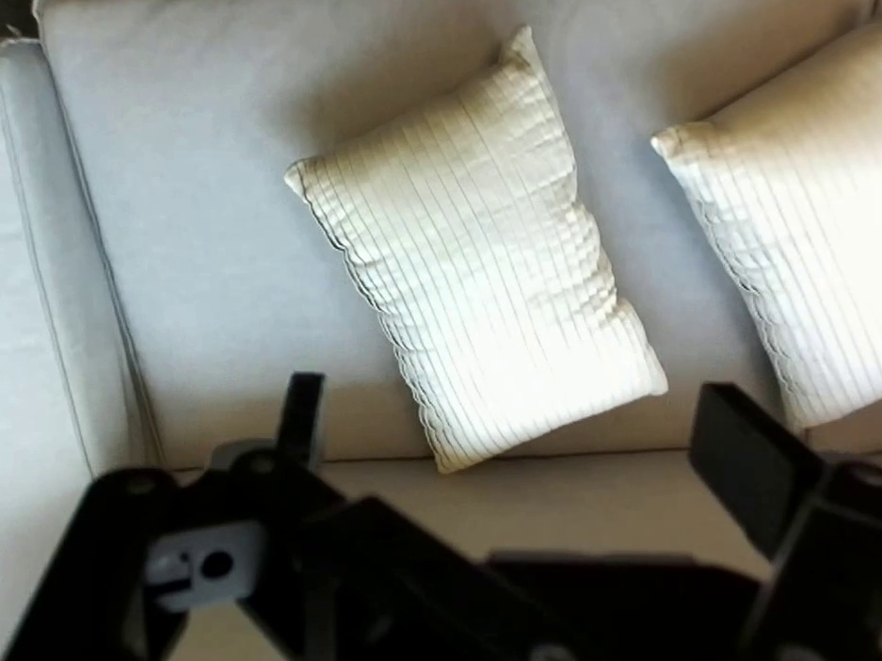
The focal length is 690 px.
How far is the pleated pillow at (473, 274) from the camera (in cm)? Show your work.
Actual size ≈ 37.3 cm
Endpoints: (410, 113), (537, 436)
Size in the image = √((537 - 410)² + (436 - 113)²) = 347 px
Depth = focal length · actual size / size in the image = 690 · 37.3 / 347 = 74.2 cm
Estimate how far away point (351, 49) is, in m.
0.743
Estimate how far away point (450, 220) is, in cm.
68.6
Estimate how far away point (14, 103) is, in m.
0.721
